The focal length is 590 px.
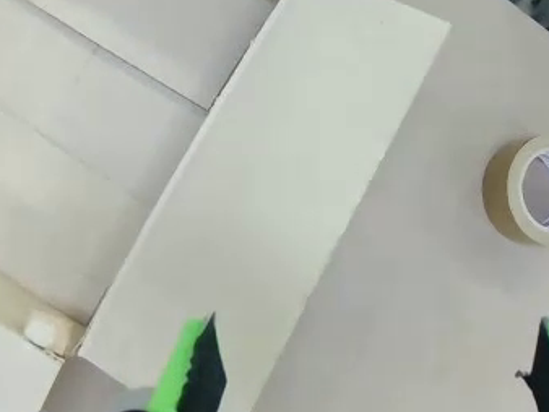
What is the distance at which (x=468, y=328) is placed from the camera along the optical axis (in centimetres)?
54.9

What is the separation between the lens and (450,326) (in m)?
0.546

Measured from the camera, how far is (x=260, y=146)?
41.8 cm

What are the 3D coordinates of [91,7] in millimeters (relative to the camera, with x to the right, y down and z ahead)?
(-173, -180, 497)

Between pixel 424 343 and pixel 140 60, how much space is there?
0.378 metres

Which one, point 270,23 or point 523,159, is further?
point 523,159

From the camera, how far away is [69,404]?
1.600 ft

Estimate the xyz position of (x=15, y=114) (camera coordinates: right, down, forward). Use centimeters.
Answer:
(-23.7, -7.9, 48.6)

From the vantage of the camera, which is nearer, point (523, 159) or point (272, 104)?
point (272, 104)

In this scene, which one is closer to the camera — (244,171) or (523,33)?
(244,171)

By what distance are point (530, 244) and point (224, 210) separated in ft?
1.043

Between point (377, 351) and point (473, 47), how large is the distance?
32.4 cm

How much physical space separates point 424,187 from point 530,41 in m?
0.211

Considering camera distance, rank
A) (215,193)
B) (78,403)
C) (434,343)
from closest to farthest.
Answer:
(215,193), (78,403), (434,343)

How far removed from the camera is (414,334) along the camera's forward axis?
21.27 inches

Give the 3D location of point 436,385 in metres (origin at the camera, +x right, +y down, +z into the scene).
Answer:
(0.157, 0.181, 0.542)

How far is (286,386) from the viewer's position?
1.705 ft

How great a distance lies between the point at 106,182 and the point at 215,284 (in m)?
0.157

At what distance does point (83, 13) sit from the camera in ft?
1.627

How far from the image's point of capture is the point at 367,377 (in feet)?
1.745

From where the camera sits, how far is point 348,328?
53.0 cm

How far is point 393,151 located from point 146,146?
231 mm

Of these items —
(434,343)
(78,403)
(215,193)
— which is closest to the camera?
(215,193)
